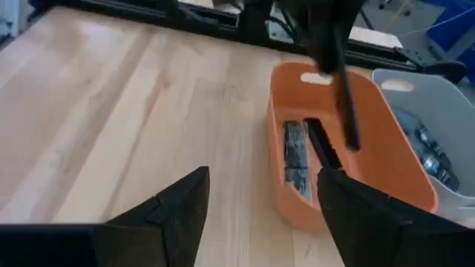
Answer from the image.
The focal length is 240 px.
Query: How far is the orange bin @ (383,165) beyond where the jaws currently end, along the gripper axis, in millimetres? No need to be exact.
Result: 153
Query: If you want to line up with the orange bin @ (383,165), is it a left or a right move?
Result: right
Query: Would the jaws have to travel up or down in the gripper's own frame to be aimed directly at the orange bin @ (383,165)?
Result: down
